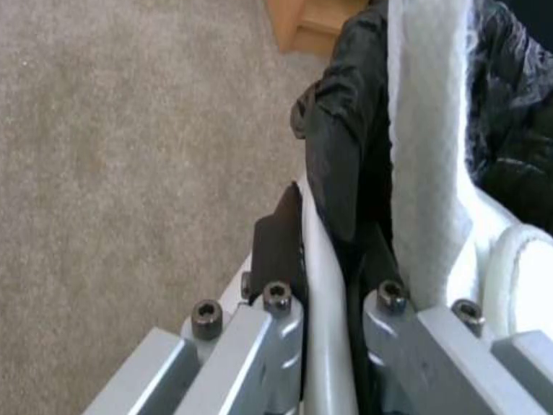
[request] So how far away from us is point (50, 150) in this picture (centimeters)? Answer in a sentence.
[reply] The range from the camera to point (50, 150) is 45.0 centimeters.
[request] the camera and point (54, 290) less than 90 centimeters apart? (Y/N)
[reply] Y
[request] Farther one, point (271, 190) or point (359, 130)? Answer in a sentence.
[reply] For point (271, 190) versus point (359, 130), the deeper object is point (271, 190).
